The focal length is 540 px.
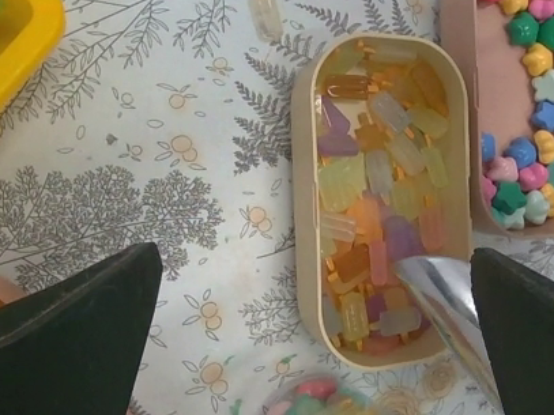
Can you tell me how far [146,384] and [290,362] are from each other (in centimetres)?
8.4

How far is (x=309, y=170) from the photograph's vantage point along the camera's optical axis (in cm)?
29.0

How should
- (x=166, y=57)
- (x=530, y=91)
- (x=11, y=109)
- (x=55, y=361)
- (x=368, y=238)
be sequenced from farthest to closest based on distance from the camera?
(x=530, y=91) > (x=368, y=238) > (x=166, y=57) > (x=11, y=109) > (x=55, y=361)

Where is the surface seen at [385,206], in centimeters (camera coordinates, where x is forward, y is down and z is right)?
(33.0, -0.1, 6.8)

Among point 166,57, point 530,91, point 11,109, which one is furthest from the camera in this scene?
point 530,91

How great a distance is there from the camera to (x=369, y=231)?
32.4 centimetres

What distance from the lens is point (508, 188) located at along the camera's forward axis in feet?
1.129

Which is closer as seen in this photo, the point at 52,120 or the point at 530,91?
the point at 52,120

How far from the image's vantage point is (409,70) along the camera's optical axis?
1.053 feet

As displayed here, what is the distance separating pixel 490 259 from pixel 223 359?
216 millimetres

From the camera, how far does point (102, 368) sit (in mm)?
117

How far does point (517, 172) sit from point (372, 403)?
0.185 metres

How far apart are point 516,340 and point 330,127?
22.1cm

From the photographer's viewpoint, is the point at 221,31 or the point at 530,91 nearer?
the point at 221,31

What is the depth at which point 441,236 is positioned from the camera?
1.099ft

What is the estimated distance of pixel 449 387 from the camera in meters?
0.363

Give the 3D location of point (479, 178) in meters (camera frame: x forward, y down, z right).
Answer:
(0.315, -0.017, 0.123)

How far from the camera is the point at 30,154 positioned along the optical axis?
11.14 inches

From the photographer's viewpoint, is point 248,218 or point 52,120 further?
point 248,218

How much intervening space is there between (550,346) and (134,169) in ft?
0.800

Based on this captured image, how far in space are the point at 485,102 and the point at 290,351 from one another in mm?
214

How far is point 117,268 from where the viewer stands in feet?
0.411

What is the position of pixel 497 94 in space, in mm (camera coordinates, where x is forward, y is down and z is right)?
(364, -80, 156)
